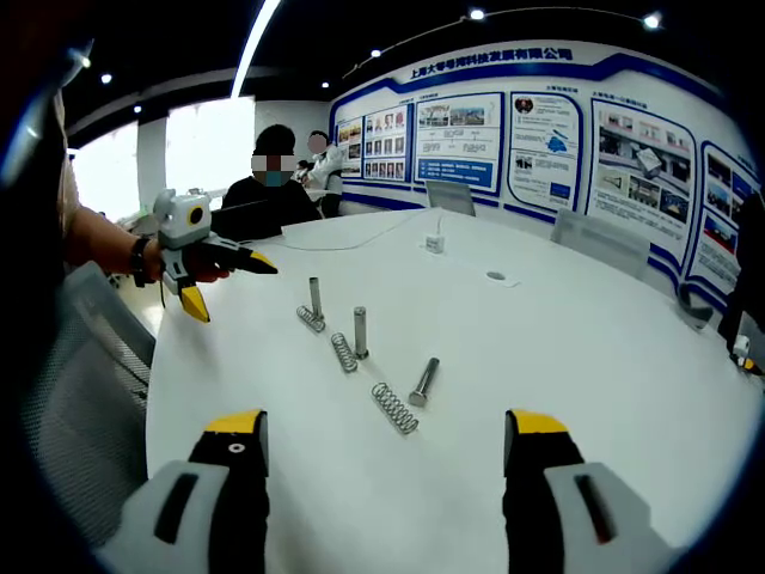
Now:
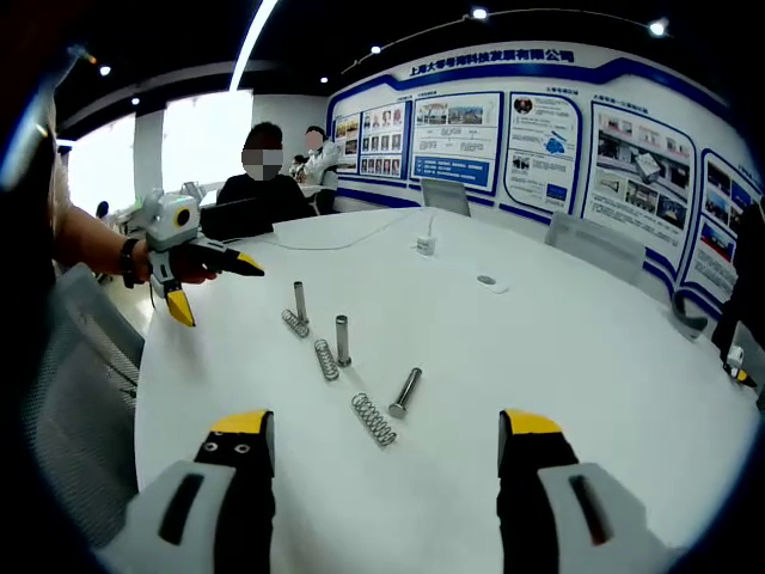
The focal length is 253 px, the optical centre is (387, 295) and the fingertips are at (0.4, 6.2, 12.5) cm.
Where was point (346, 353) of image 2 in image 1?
[363, 345]
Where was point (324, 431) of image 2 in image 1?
[344, 421]
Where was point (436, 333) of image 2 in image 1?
[450, 325]
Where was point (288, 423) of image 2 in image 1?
[301, 417]
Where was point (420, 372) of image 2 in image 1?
[437, 362]
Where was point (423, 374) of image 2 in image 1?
[441, 364]
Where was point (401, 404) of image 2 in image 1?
[421, 392]
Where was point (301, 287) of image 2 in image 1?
[317, 283]
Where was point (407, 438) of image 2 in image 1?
[427, 426]
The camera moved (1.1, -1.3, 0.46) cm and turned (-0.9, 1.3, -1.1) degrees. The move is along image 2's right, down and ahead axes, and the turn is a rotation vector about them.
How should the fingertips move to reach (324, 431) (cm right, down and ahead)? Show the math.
In image 1: (344, 421)
Lens distortion: too large to triangulate
Depth ≈ 18.6 cm
Right of the camera ≈ -5.3 cm
Down from the camera ≈ 11.4 cm
Offset = (right, down, depth) - fingertips = (-5.3, 11.4, 18.6) - (0.4, 6.2, 12.5) = (-5.7, 5.2, 6.1) cm
Between the fingers? no
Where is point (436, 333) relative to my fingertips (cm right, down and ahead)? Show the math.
In image 1: (450, 325)
Lens distortion: small
Without the rotation = (450, 325) rotated by (0.9, -1.3, 1.1) degrees = (443, 322)
Parallax in y = 322 - 333 = -11 px
Pixels from centre = 322 - 295 = 27 px
Depth = (focal length * move down - pixels from centre * move ahead) / parallax = (253 * (-1.3) - 27 * 0.46) / (-11) = (-328.9 - 12.42) / (-11) = -341.32 / (-11) = 31.0 cm
Right of the camera ≈ 6.2 cm
Down from the camera ≈ 4.7 cm
Offset = (right, down, depth) - fingertips = (6.2, 4.7, 31.0) - (0.4, 6.2, 12.5) = (5.8, -1.5, 18.5) cm
Between the fingers? no
